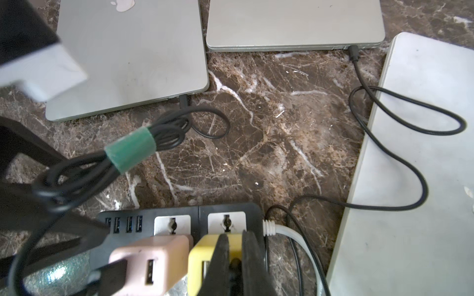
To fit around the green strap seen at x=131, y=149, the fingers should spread 1.3 cm.
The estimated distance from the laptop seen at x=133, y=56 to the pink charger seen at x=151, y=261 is 22.3 cm.
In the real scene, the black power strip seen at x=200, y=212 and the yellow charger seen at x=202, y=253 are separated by 5.3 cm, point to point.
